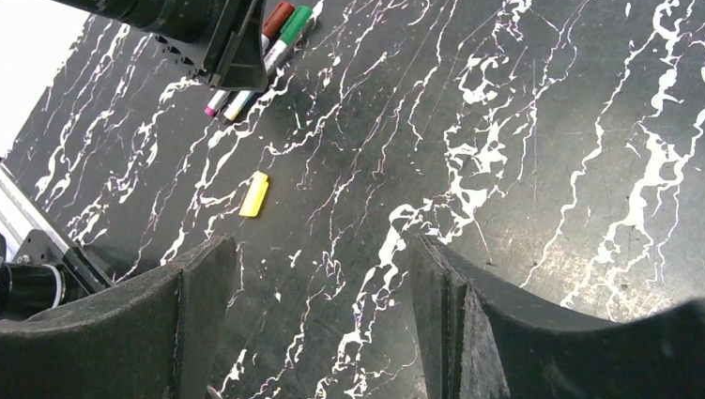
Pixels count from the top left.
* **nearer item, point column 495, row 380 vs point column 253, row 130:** point column 495, row 380
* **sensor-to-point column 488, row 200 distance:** 29.2 centimetres
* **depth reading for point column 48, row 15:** 56.4 centimetres
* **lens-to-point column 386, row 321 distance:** 29.8 centimetres
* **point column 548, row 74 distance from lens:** 29.8 centimetres
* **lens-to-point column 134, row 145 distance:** 45.9 centimetres
